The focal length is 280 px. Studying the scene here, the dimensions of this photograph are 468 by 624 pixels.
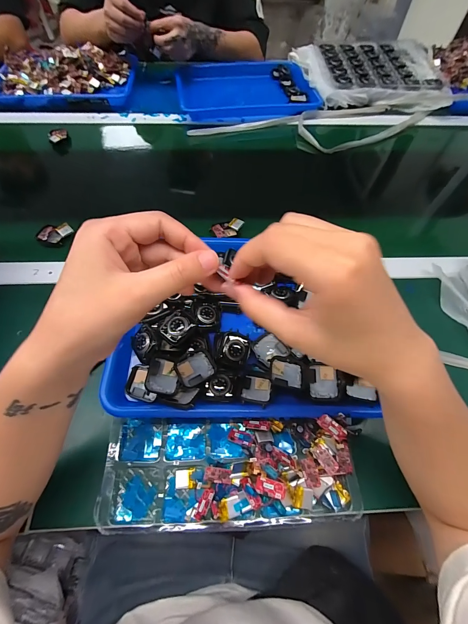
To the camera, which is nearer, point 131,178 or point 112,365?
point 112,365

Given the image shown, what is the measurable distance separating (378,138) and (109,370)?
2.325 feet

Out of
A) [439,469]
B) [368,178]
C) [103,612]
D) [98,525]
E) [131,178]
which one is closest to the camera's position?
[439,469]

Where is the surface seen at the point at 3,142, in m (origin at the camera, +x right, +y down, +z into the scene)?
(-0.934, -0.689, 1.145)

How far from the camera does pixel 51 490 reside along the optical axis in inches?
11.80

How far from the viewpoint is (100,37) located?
72.2 centimetres

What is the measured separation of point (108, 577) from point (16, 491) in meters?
0.286

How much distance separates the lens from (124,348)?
1.120 ft

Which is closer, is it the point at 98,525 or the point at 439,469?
the point at 439,469

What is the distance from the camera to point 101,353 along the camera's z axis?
18.1 centimetres

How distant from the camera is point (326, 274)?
135 mm

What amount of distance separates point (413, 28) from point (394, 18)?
0.382 metres

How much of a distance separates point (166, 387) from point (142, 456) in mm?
79

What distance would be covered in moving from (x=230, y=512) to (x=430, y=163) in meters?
1.799

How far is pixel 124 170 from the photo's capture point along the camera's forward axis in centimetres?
154.3

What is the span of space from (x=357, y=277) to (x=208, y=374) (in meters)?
0.219

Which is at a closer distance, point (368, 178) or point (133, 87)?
point (133, 87)

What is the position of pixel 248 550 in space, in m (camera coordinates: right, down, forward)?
(0.022, 0.363, 0.429)

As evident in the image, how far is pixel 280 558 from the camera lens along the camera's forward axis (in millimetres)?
424

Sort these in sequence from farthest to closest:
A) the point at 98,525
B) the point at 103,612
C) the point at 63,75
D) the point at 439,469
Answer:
1. the point at 63,75
2. the point at 103,612
3. the point at 98,525
4. the point at 439,469

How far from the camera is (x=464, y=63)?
74.4 cm

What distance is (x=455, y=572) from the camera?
209 mm

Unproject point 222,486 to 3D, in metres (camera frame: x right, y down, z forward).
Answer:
(-0.012, 0.178, 0.288)
